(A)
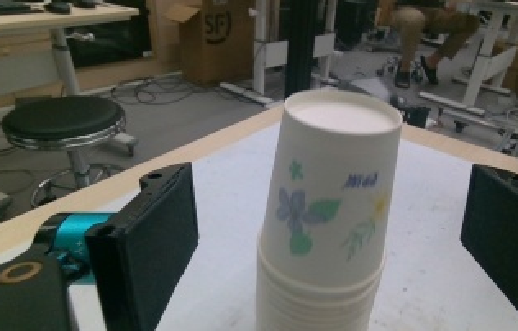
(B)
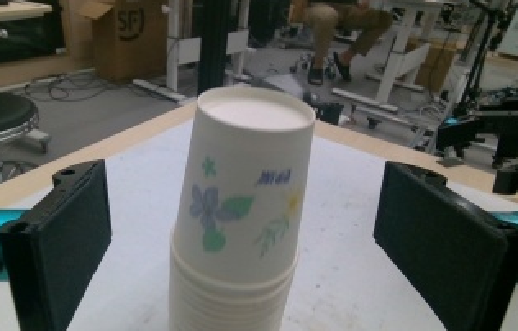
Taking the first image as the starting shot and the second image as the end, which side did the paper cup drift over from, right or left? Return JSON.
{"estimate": "right"}

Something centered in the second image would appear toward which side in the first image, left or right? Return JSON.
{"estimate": "right"}

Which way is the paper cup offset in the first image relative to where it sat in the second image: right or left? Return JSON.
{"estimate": "right"}

